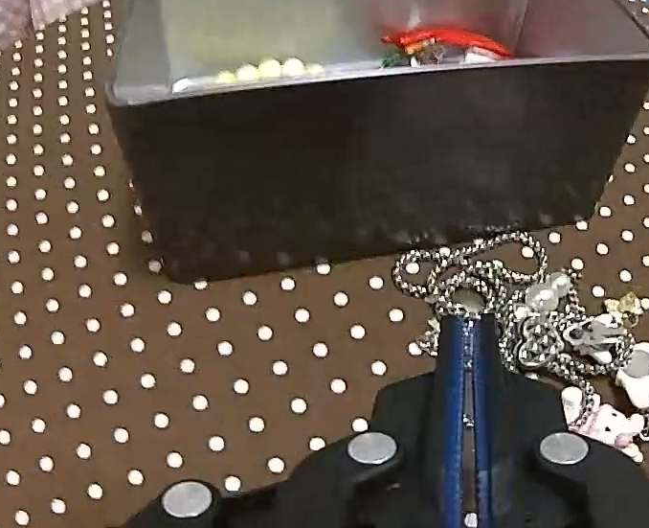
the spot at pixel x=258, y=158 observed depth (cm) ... 13.8
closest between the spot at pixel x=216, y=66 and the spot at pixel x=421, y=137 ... spot at pixel x=421, y=137
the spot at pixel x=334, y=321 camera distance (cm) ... 16.6
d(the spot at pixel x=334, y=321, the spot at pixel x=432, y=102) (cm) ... 6.7
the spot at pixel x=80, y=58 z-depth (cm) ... 23.8
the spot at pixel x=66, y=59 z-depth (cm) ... 23.8
